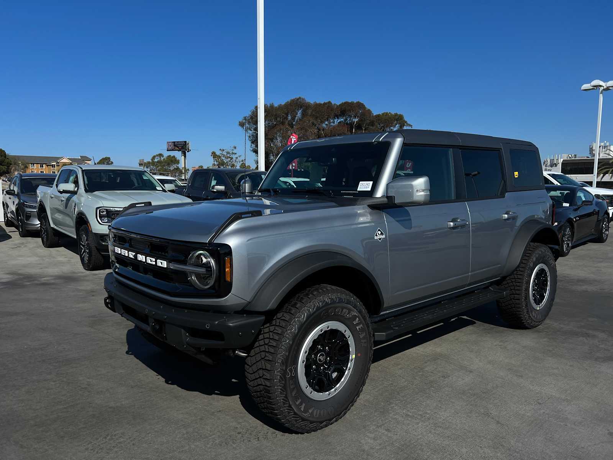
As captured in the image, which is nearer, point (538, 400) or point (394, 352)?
point (538, 400)

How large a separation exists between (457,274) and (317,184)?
58.3 inches

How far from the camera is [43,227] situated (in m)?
11.0

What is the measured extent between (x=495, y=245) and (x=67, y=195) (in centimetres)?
782

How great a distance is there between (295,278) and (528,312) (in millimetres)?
3202

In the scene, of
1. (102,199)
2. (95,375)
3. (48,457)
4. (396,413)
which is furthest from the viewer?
(102,199)

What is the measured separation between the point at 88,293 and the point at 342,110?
42123 mm

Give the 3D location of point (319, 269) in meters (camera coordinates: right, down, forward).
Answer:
(0.08, 0.25, 3.08)

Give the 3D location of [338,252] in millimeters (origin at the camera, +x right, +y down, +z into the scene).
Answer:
(220, 150, 3293)

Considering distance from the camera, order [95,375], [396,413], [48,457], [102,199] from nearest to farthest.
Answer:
[48,457]
[396,413]
[95,375]
[102,199]

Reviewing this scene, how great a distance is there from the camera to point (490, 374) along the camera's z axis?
13.2 feet

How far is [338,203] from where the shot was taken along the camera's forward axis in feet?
11.7

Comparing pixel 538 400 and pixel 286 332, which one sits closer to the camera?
pixel 286 332

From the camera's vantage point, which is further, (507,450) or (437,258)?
(437,258)

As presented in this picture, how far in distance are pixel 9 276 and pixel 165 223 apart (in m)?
6.25

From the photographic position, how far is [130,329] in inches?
204

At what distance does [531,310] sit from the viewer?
5.09 m

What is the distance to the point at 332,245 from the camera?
326cm

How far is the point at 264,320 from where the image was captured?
2.94 m

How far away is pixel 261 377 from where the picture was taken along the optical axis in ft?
9.43

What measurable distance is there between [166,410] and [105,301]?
993 millimetres

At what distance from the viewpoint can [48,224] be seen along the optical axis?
10.6 meters

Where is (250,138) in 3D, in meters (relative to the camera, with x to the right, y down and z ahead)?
(-5.00, -8.23, 43.44)
